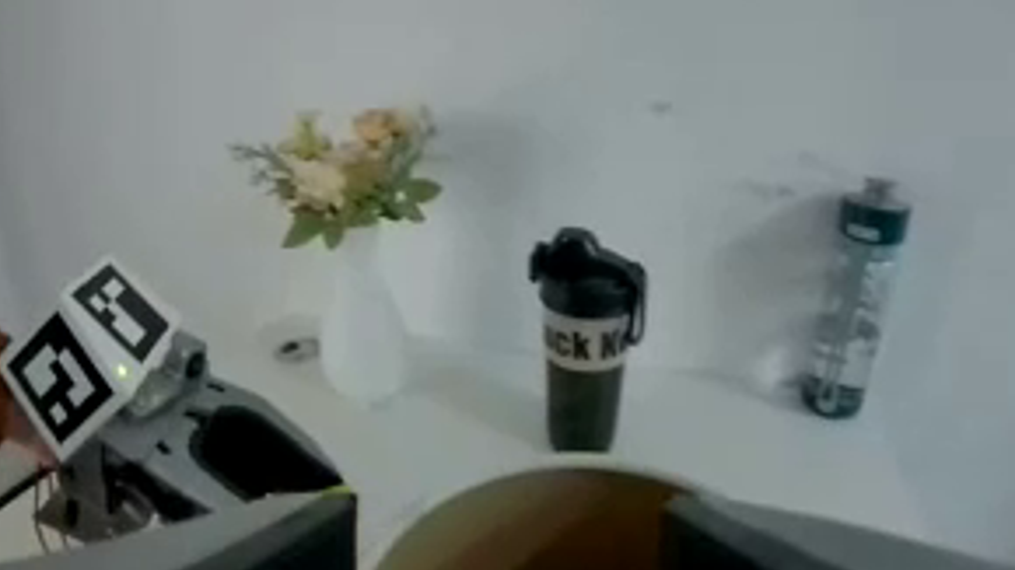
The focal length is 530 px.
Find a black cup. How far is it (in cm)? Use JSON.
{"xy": [593, 295], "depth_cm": 42.6}
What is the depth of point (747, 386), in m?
0.59
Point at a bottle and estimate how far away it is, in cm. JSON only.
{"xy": [873, 222], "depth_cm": 44.9}
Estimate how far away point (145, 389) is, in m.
0.25
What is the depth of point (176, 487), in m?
0.23
